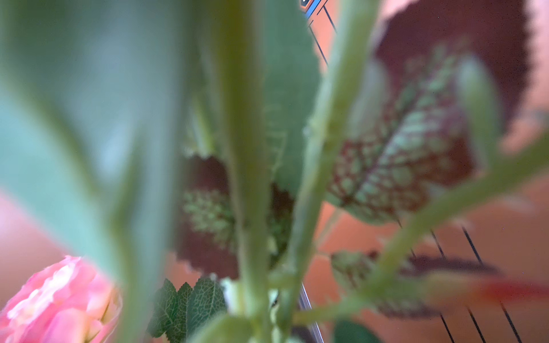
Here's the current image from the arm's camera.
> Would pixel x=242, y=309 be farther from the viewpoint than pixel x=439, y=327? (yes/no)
No
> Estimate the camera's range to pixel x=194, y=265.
Along the camera's viewing axis, pixel x=194, y=265 is 7.6 cm out.
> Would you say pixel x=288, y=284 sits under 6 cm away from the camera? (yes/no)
No
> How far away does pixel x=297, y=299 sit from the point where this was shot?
In camera coordinates, pixel x=297, y=299 has a depth of 7.1 cm.
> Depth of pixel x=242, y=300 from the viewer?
Along the camera's viewing axis, pixel x=242, y=300 is 7.1 cm out.
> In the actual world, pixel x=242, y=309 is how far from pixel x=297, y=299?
The actual distance between pixel x=242, y=309 and pixel x=297, y=299 is close to 2.0 cm.
